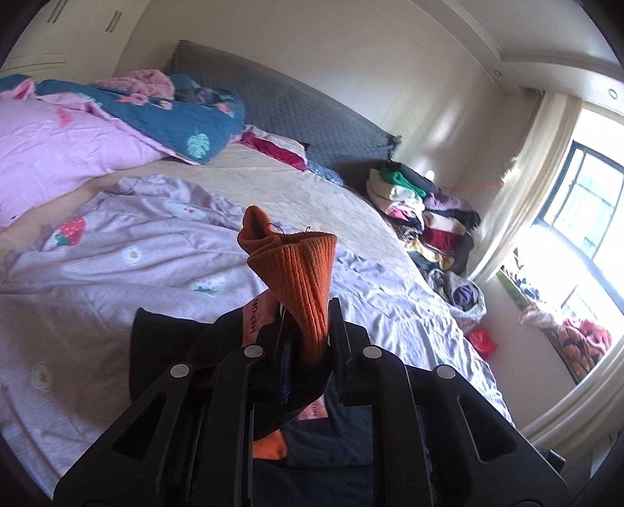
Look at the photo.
Relative to the camera, the spot at (x=116, y=147) sits at a depth of 16.9 inches.
Between the grey headboard at (x=292, y=105) and the teal leaf-print quilt at (x=176, y=121), the more distant from the lens is the grey headboard.
Out of the spot at (x=317, y=378) and the spot at (x=442, y=111), closest to the camera is the spot at (x=317, y=378).
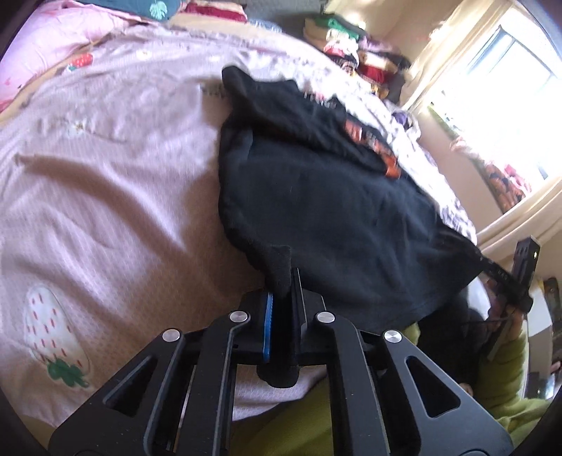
Relative to the camera, the pink bedspread at (x=116, y=168) sits at a depth of 5.1 inches.
Between the black garment at (x=327, y=210) and the spot at (x=262, y=195), the more distant from the lens is the black garment at (x=327, y=210).
Out of the spot at (x=240, y=127) and the spot at (x=117, y=158), closest to the camera is the spot at (x=117, y=158).
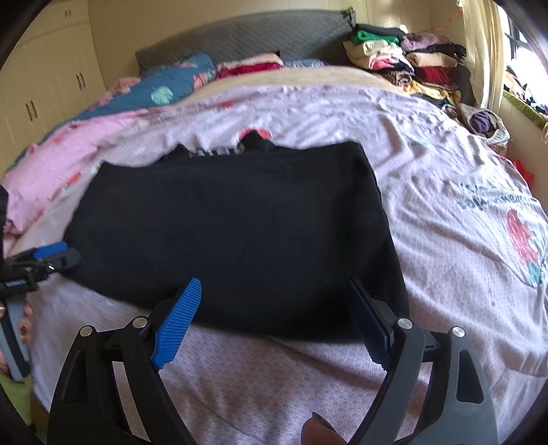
Relative to the camera, the spot at (x=449, y=200) sits at a depth of 7.2 inches.
Between the spot at (x=233, y=191) and the blue leaf-print blanket at (x=164, y=92), the more distant from the lens is the blue leaf-print blanket at (x=164, y=92).
Out of the spot at (x=281, y=92) and the spot at (x=203, y=160), closest to the camera is the spot at (x=203, y=160).
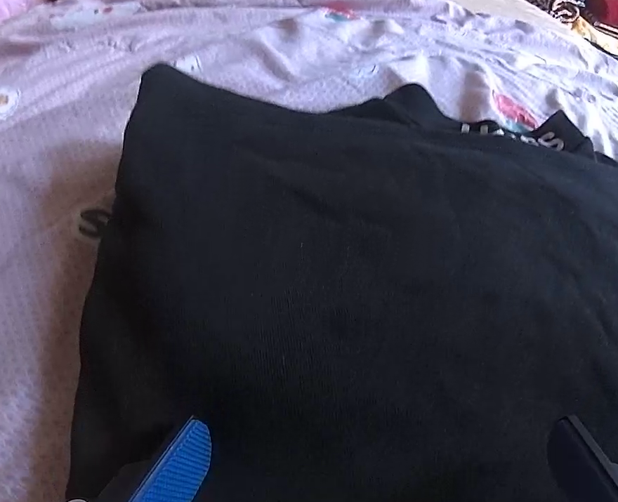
Relative to the camera, the spot at (x=70, y=287) sits at a depth of 6.3 inches.
Between the black garment at (x=413, y=309) and the spot at (x=134, y=412), the more distant from the lens is the black garment at (x=413, y=309).
Out of the spot at (x=168, y=48) and the spot at (x=365, y=14), closest to the camera is the spot at (x=168, y=48).
